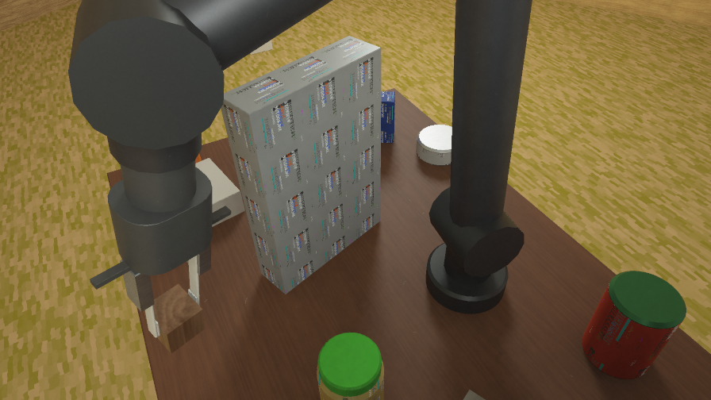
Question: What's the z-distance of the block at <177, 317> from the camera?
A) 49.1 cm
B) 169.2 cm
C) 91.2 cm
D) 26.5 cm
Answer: A

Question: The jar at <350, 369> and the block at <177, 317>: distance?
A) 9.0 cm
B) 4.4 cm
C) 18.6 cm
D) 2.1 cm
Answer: C

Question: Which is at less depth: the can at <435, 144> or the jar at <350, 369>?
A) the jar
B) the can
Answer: A

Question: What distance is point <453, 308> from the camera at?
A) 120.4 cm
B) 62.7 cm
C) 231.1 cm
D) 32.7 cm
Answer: B

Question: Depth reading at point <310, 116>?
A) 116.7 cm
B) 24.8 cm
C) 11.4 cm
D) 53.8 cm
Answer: D

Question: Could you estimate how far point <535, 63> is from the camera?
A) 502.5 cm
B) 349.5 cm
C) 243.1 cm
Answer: C

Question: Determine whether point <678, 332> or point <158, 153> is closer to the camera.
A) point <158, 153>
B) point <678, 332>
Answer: A

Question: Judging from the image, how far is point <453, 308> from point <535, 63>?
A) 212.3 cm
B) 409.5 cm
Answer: A

